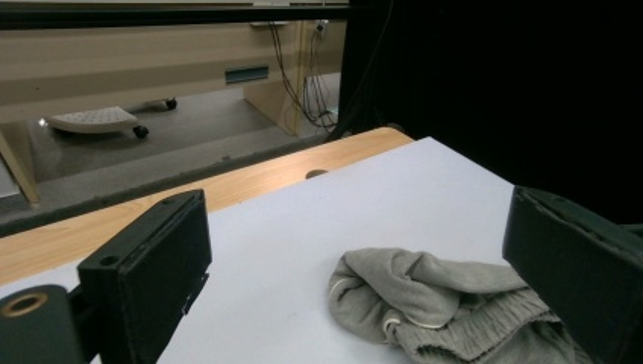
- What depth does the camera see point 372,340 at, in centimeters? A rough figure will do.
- Maybe 30 cm.
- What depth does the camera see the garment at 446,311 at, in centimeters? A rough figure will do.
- Maybe 27 cm.
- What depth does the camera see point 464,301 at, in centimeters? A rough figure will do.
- Maybe 29 cm.
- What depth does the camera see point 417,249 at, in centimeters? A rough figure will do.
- Maybe 40 cm.
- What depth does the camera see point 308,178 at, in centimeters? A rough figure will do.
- Maybe 52 cm.
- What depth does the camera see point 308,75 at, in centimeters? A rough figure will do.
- Maybe 167 cm.
